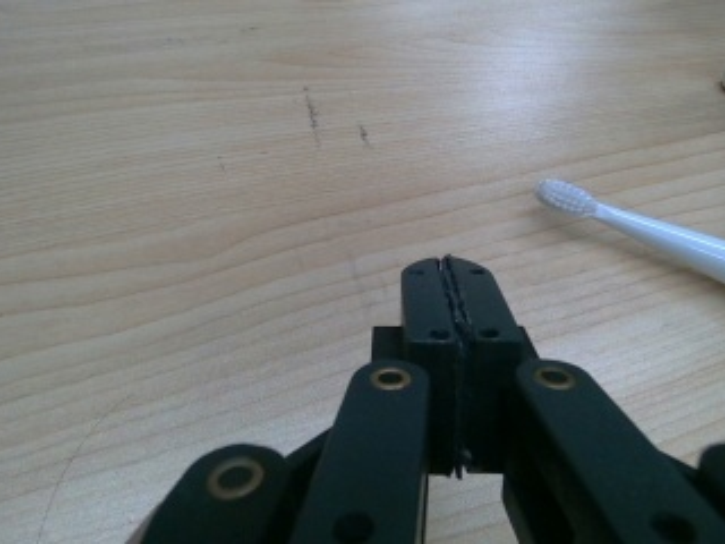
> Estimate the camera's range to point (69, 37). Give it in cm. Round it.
26 cm, roughly.
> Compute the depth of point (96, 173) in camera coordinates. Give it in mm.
Its depth is about 211 mm.
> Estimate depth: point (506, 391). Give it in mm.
Around 77 mm.
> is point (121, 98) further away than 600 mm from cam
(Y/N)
N.
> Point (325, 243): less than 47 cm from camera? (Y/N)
Y.
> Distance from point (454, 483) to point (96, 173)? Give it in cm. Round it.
19 cm or so.
